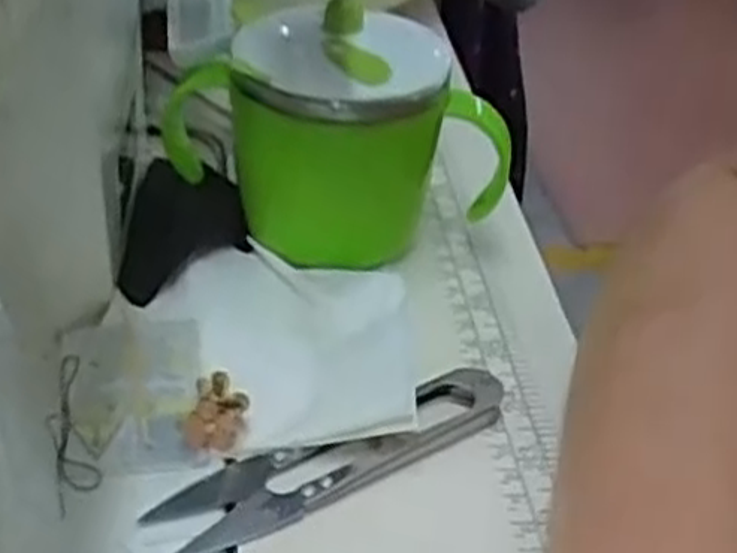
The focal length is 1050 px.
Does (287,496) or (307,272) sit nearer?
(287,496)

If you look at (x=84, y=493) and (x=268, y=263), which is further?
(x=268, y=263)

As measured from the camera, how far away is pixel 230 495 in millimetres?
304

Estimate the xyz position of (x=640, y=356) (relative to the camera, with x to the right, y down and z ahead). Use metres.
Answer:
(0.077, 0.023, 0.299)

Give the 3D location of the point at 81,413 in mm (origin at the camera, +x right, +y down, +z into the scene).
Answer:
(-90, 43, 323)

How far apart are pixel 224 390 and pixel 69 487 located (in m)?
0.054

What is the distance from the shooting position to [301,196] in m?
0.381

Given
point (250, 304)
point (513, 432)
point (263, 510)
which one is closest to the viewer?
point (263, 510)

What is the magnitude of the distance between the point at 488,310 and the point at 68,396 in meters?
0.154

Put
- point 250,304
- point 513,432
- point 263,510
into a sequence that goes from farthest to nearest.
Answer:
1. point 250,304
2. point 513,432
3. point 263,510

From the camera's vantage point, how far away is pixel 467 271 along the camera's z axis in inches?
15.91

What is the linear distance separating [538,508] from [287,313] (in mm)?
114

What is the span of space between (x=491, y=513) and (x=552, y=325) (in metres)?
0.099

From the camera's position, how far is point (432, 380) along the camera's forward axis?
13.27 inches

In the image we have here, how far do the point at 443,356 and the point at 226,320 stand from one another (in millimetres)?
78

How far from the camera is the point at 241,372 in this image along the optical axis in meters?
0.349

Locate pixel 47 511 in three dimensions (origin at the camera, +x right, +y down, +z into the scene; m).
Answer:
(-0.092, 0.067, 0.294)

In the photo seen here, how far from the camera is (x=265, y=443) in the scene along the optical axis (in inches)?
12.53

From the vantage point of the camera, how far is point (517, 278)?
41.2cm

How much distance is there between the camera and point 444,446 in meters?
0.324

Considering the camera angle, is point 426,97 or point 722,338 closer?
point 722,338

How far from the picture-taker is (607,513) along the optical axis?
0.861ft

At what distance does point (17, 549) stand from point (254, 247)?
6.04 inches
